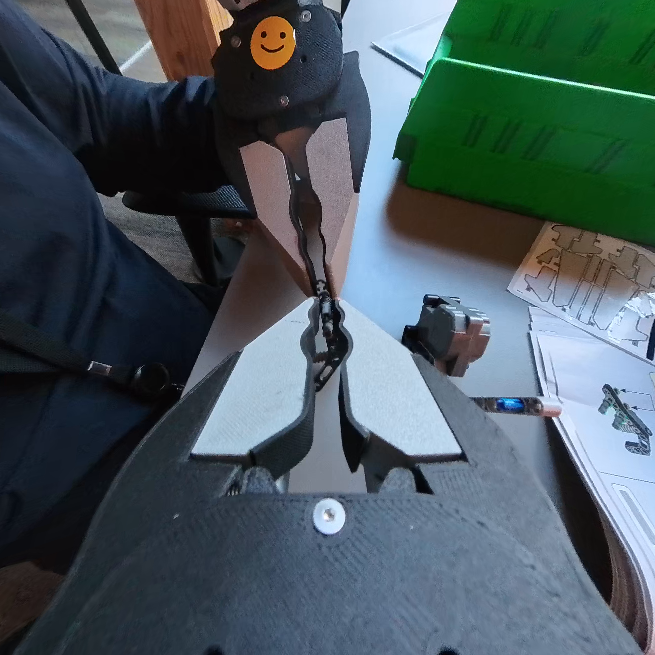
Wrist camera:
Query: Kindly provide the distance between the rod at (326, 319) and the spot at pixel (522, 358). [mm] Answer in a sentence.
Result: In the real scene, the rod at (326, 319) and the spot at pixel (522, 358) are separated by 157 mm, point to point.
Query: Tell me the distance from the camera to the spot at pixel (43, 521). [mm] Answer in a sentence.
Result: From where the picture was taken, the spot at pixel (43, 521) is about 199 mm away.
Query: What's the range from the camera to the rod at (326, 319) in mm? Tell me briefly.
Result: The camera depth at the rod at (326, 319) is 144 mm.
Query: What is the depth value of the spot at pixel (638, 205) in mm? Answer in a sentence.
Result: The range from the camera to the spot at pixel (638, 205) is 219 mm.
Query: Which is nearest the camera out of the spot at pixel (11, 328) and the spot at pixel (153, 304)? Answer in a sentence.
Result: The nearer to the camera, of the spot at pixel (11, 328) and the spot at pixel (153, 304), is the spot at pixel (11, 328).
